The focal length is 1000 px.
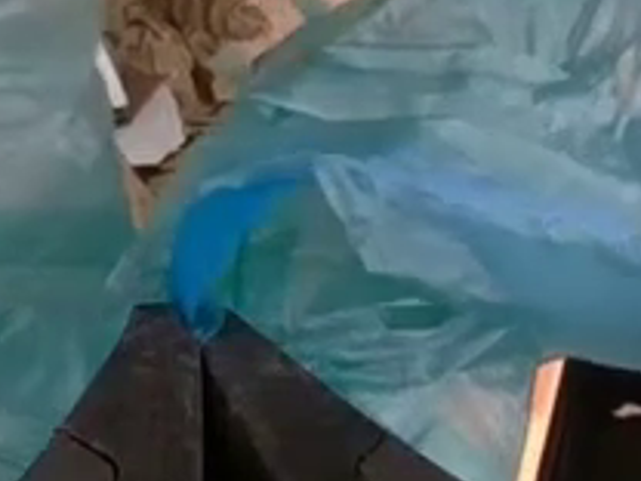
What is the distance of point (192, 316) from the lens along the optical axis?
3.97 inches

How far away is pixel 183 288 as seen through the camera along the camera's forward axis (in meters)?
0.106

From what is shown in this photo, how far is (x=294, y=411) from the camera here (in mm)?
79

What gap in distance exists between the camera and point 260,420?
78 millimetres

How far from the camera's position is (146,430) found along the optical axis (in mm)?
74
